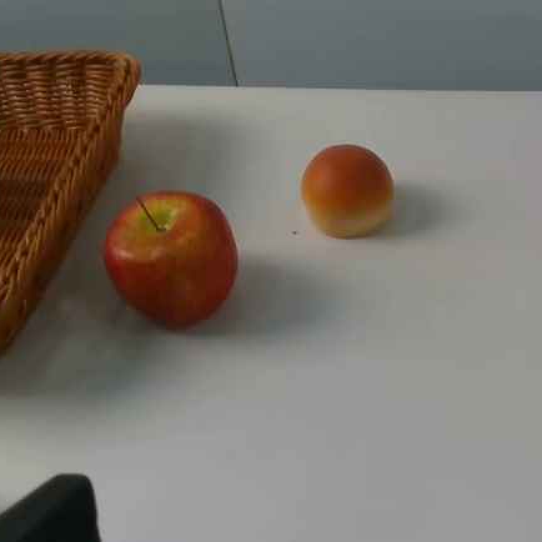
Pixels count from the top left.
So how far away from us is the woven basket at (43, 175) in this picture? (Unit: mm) 587 millimeters
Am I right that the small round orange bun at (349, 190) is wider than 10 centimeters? no
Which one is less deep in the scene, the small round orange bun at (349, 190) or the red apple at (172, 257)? the red apple
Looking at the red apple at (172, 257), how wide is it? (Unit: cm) 8.3 centimeters
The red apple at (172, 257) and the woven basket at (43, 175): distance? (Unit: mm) 209 millimeters
